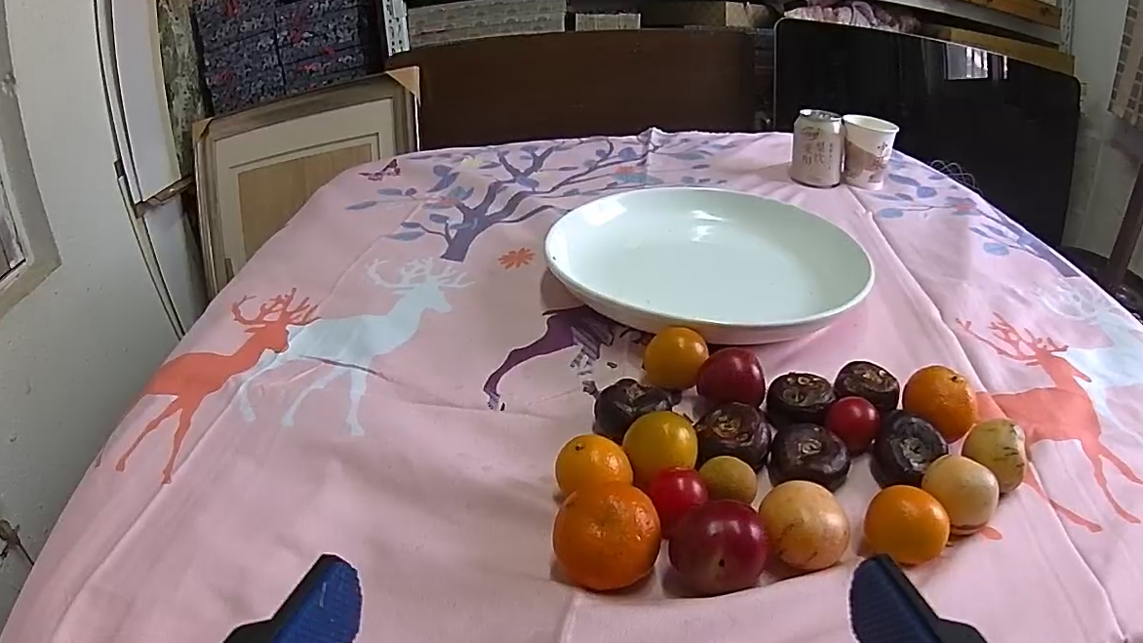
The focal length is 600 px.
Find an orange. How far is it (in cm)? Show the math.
Position in the image: (604, 529)
Endpoints: (552, 537), (660, 537)
Span in the image = 660 - 552 = 108 px
Physical span ≈ 4.4 cm
Distance from the camera = focal length * physical span / span in the image = 600 * 4.4 / 108 = 24.4 cm
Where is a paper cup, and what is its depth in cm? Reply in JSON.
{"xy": [869, 137], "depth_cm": 62.9}
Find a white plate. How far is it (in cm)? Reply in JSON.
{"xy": [723, 264], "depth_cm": 48.3}
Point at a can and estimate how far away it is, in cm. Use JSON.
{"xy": [815, 137], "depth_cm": 64.5}
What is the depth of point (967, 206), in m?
0.596
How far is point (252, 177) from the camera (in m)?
1.281
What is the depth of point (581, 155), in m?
0.768
